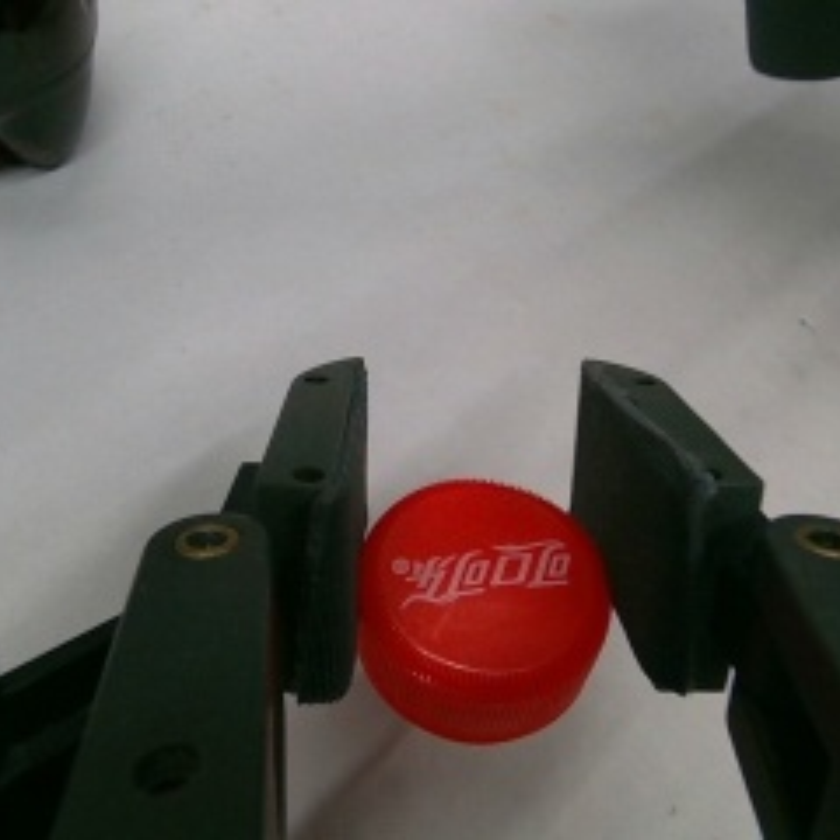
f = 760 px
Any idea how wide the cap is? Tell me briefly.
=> 2.9 centimetres wide.
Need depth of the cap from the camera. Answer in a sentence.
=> The cap sits about 8.5 centimetres away.
